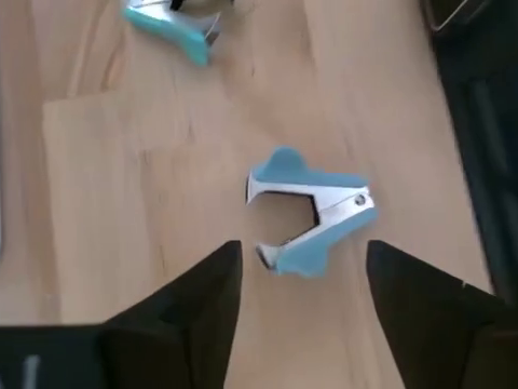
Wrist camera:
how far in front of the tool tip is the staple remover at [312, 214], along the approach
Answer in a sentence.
The forward distance from the fingertips along the approach axis to the staple remover at [312, 214] is 5.6 cm.
